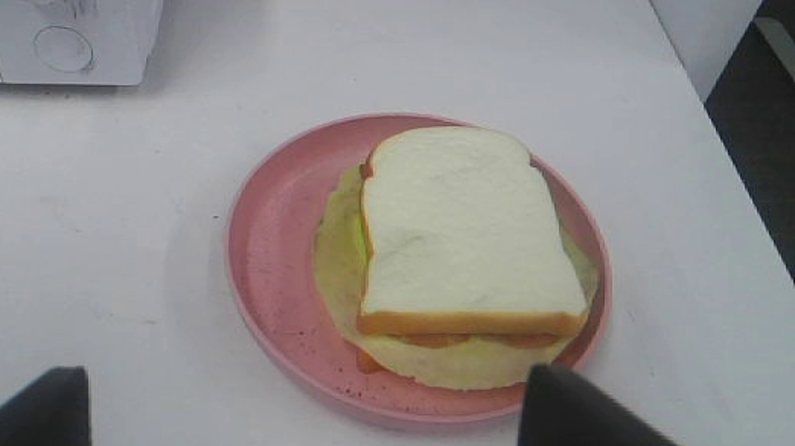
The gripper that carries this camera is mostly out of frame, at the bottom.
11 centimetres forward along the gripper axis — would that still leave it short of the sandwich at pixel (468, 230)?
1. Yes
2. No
1. Yes
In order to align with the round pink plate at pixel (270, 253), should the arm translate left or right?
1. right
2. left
2. left
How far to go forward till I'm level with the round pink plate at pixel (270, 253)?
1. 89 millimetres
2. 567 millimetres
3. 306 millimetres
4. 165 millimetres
3. 306 millimetres
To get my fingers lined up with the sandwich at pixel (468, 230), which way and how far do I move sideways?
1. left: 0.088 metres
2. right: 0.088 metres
2. right: 0.088 metres
